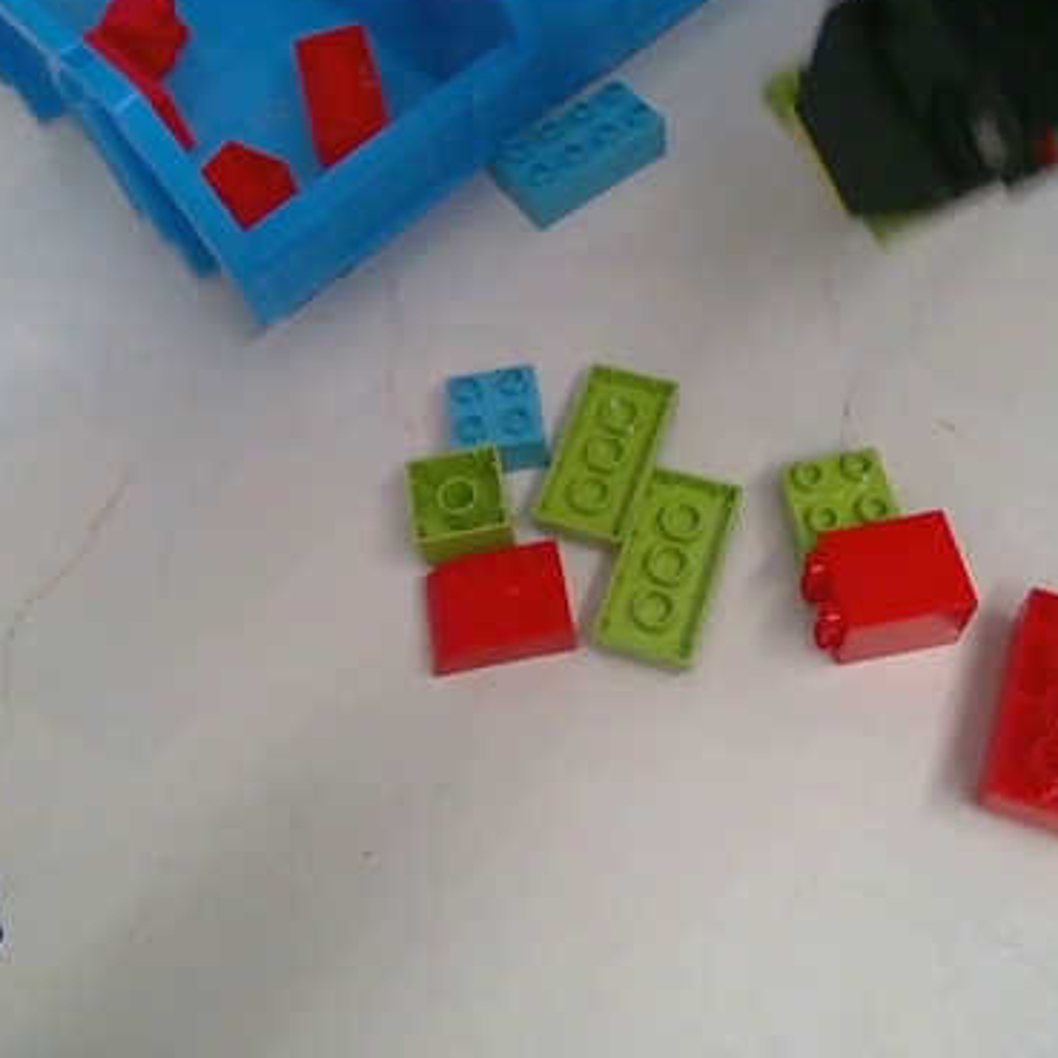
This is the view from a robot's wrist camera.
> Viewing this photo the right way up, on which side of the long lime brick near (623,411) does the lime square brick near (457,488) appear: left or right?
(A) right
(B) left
B
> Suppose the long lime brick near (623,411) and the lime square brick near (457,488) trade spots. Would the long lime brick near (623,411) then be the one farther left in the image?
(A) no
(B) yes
B
